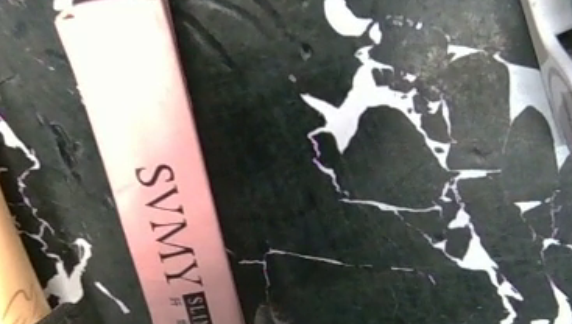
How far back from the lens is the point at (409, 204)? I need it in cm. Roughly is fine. I'd say 15 cm.
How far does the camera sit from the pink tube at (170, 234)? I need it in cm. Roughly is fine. 14 cm from the camera.
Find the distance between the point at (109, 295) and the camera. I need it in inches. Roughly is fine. Looks like 6 in.
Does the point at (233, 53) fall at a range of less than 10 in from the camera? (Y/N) Y
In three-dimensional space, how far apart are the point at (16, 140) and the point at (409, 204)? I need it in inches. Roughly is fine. Close to 4 in.
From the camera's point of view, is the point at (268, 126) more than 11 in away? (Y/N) N
